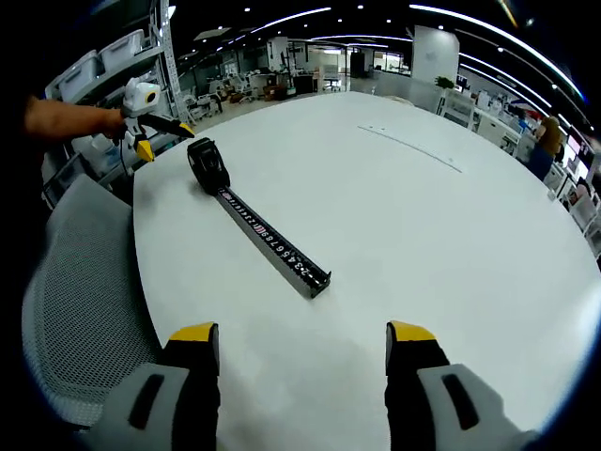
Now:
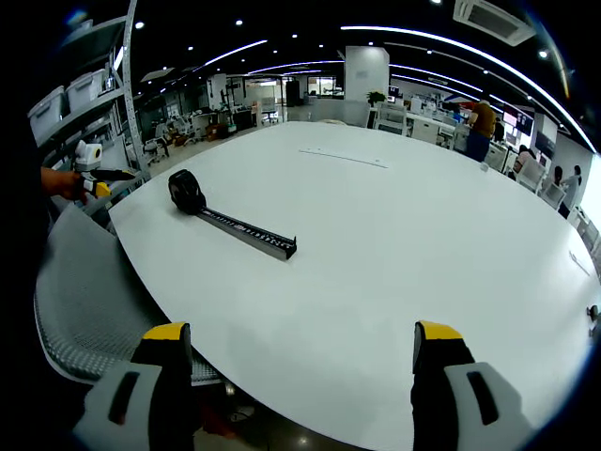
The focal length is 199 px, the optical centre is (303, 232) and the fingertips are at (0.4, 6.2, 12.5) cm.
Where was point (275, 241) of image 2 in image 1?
[302, 267]
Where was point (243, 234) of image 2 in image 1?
[262, 242]
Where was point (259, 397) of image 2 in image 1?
out of view
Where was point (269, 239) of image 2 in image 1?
[295, 260]
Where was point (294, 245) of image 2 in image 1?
[326, 281]
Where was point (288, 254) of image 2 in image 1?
[314, 292]
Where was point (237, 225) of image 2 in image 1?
[258, 224]
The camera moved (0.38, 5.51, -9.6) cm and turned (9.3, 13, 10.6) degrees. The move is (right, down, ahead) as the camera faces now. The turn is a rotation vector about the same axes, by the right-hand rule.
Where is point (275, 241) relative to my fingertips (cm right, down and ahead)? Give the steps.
In image 1: (302, 267)
Lens distortion: small
With the camera's turn undone = (302, 267) rotated by (-9.3, -13, -10.6) degrees = (265, 307)
Disparity in y = 307 - 241 = 66 px
Pixels from centre = 307 - 232 = 75 px
Depth = (focal length * move down - pixels from centre * move ahead) / disparity = (199 * 5.51 - 75 * (-9.6)) / 66 = (1096.49 - (-720)) / 66 = 1816.49 / 66 = 27.5 cm
Right of the camera = (x - centre x) * depth / focal length = (275 - 303) * 27.5 / 199 = -3.9 cm
Down from the camera = (y - centre y) * depth / focal length = (241 - 232) * 27.5 / 199 = 1.2 cm
Offset = (right, down, depth) - fingertips = (-3.9, 1.2, 27.5) - (0.4, 6.2, 12.5) = (-4.3, -5.0, 15.0) cm
Between the fingers? no
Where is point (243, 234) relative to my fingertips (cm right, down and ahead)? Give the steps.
In image 1: (262, 242)
Lens distortion: small
With the camera's turn undone = (262, 242) rotated by (-9.3, -13, -10.6) degrees = (216, 290)
Disparity in y = 290 - 234 = 56 px
Pixels from centre = 290 - 232 = 58 px
Depth = (focal length * move down - pixels from centre * move ahead) / disparity = (199 * 5.51 - 58 * (-9.6)) / 56 = (1096.49 - (-556.8)) / 56 = 1653.29 / 56 = 29.5 cm
Right of the camera ~ -9.2 cm
Down from the camera ~ 0.3 cm
Offset = (right, down, depth) - fingertips = (-9.2, 0.3, 29.5) - (0.4, 6.2, 12.5) = (-9.6, -5.9, 17.0) cm
Between the fingers? no
